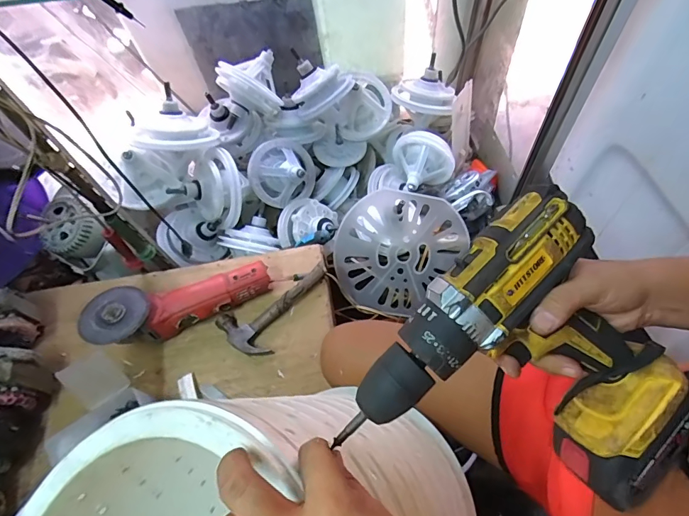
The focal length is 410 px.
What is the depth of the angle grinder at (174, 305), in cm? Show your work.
Edges: (76, 325), (270, 288)
Real size ≈ 33.2 cm
Size in pixels = sqrt((270 - 76)^2 + (325 - 288)^2) = 197 px
Depth = focal length * real size / size in pixels = 410 * 33.2 / 197 = 69.1 cm
